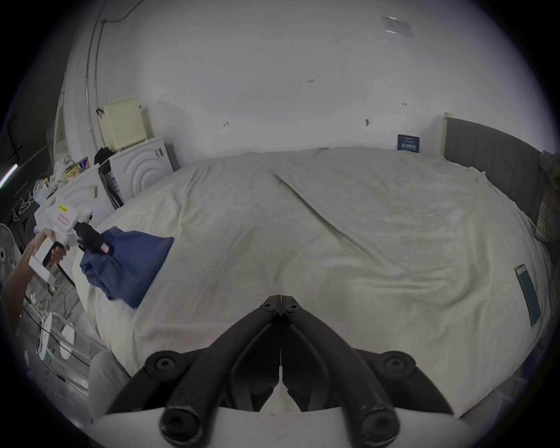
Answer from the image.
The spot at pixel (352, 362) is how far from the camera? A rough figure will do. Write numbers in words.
four centimetres
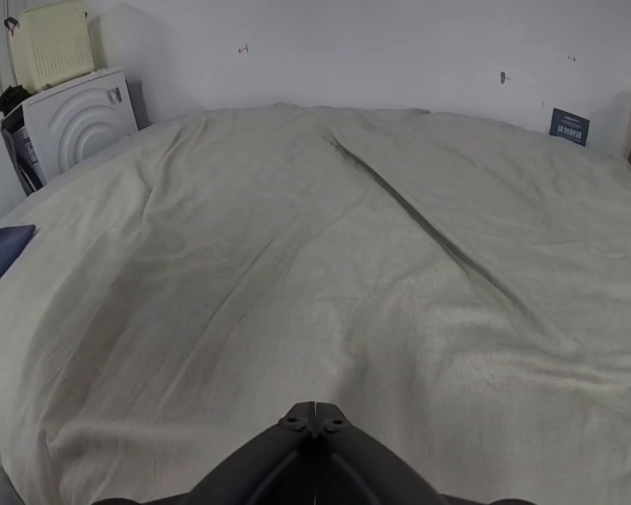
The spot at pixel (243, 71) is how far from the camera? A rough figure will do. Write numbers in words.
one hundred three centimetres
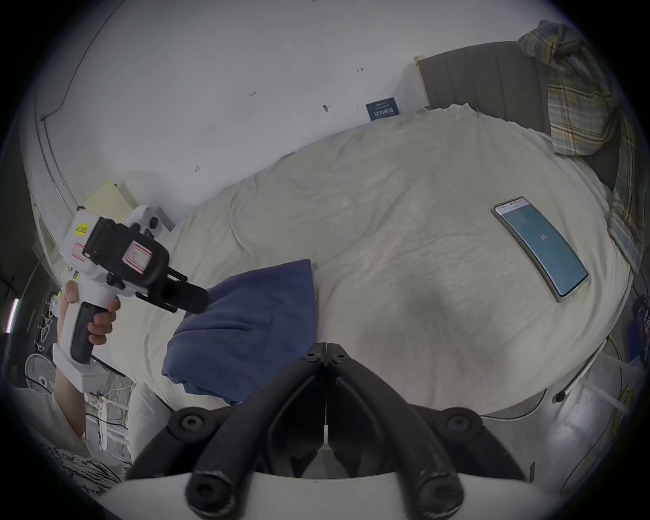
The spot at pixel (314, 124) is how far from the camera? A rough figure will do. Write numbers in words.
ninety-four centimetres
